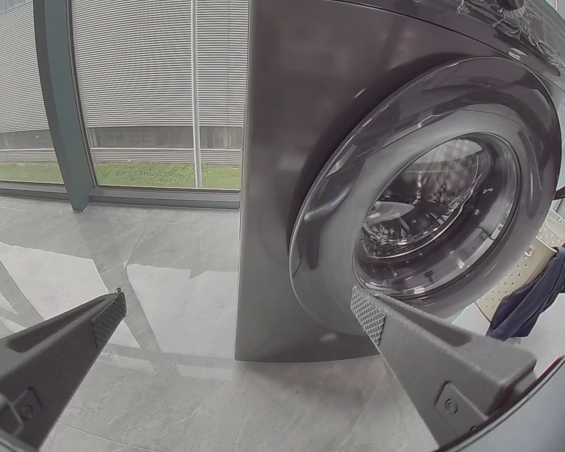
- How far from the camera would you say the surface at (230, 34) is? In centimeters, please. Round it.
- ~67 centimeters
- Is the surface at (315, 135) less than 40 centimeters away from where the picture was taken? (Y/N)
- Y
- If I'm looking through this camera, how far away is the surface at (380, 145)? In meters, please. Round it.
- ~0.21 meters
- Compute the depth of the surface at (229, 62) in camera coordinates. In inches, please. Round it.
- ~29 inches
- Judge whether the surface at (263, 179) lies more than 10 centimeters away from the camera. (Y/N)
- Y
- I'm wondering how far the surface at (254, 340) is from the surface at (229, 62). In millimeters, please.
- ~885 millimeters
